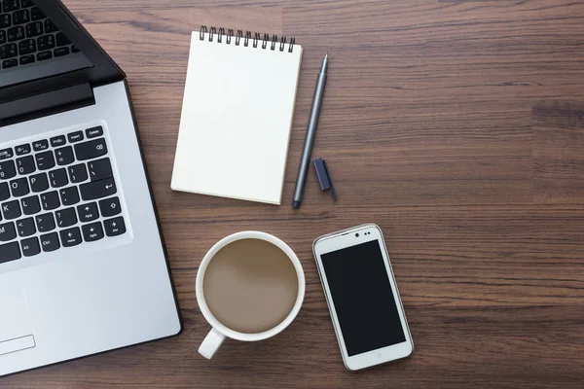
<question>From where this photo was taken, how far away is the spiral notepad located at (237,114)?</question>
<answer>About 81.3 cm from the camera.</answer>
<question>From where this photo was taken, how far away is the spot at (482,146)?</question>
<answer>About 81.8 cm from the camera.</answer>
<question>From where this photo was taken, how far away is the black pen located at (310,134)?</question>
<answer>About 81.3 cm from the camera.</answer>
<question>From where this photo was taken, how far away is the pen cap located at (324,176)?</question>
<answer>About 81.1 cm from the camera.</answer>
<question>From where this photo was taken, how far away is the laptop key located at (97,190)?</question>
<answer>About 78.3 cm from the camera.</answer>
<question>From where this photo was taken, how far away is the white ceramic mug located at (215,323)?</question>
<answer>About 75.9 cm from the camera.</answer>
